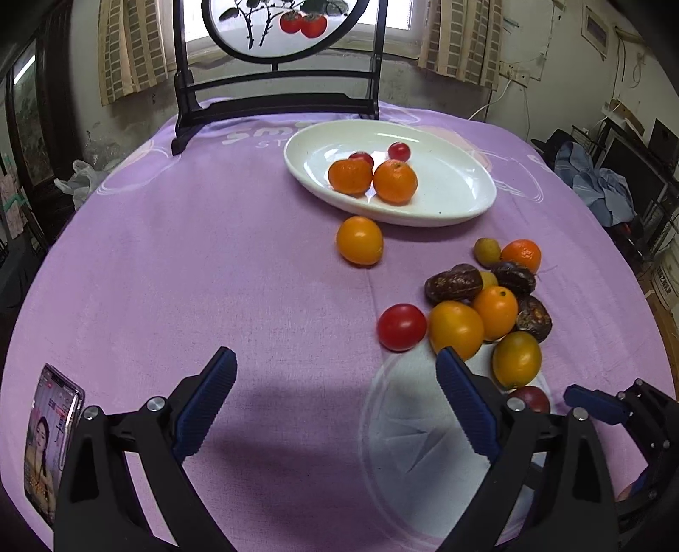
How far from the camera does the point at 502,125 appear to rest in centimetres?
89.3

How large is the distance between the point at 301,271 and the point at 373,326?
0.069m

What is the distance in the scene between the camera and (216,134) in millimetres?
380

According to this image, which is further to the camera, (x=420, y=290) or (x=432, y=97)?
(x=432, y=97)

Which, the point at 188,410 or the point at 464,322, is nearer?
the point at 188,410

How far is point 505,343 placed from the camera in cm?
14.2

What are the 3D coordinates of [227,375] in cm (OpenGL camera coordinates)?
(-4.6, -4.1, -10.0)

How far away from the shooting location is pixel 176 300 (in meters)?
0.176

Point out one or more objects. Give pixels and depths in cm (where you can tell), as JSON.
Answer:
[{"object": "black wooden screen stand", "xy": [276, 105], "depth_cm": 37.9}, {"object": "white oval plate", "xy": [458, 200], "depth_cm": 27.0}, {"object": "red tomato", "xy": [402, 327], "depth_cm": 15.2}, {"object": "phone", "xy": [49, 442]}]

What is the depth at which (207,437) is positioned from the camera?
4.75 inches

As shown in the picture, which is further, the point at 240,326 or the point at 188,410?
the point at 240,326

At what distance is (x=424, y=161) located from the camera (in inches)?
12.81

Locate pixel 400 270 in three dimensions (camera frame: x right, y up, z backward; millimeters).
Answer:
(53, 7, -207)

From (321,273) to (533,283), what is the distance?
17.4 cm

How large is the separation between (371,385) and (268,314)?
84 mm

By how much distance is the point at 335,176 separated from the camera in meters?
0.235

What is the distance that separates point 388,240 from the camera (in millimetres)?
227

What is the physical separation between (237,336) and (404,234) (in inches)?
6.56
